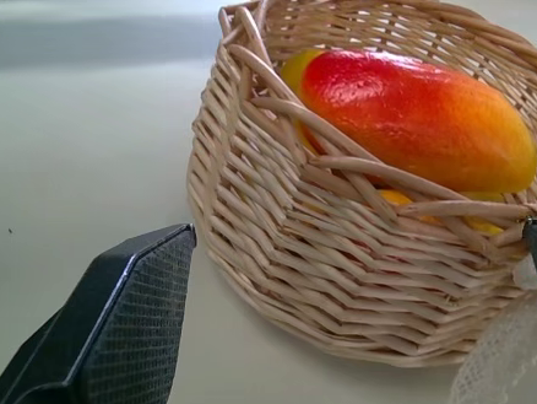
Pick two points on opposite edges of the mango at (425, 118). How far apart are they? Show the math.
True size ≈ 12.5 cm
Endpoints: (286, 64), (536, 162)
Apparent size = √((536 - 286)² + (162 - 64)²) = 269 px
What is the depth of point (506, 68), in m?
0.30
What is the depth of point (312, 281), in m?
0.19
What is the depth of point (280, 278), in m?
0.19
